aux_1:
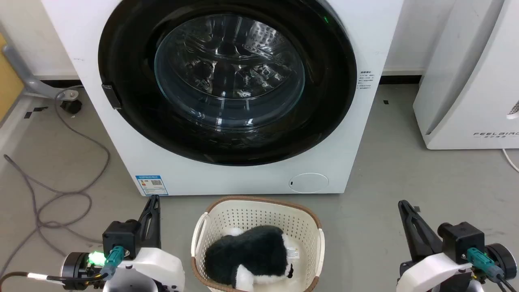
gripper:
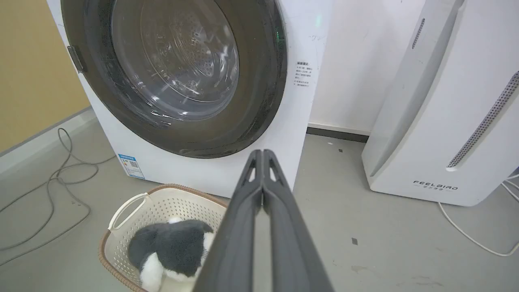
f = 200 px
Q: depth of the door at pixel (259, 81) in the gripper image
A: ~0.377 metres
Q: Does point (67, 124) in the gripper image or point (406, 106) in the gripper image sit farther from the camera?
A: point (67, 124) in the gripper image
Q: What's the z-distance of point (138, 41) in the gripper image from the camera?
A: ~0.458 metres
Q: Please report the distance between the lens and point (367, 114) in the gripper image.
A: ~0.910 metres
